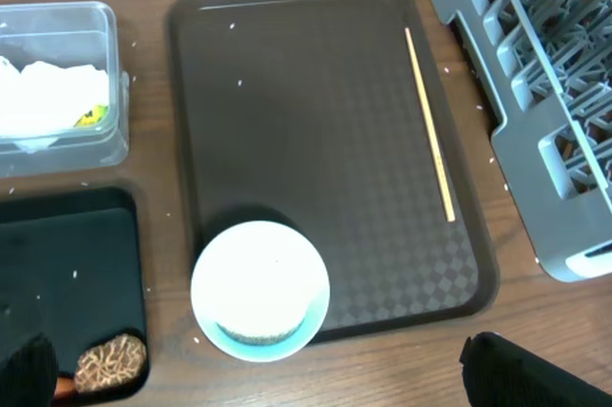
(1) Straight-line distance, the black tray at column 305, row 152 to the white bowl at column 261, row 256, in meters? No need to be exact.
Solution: 0.13 m
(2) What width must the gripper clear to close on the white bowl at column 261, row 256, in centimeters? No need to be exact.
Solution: 12 cm
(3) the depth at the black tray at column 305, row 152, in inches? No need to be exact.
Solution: 18 in
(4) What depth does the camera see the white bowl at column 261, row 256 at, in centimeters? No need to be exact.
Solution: 41 cm
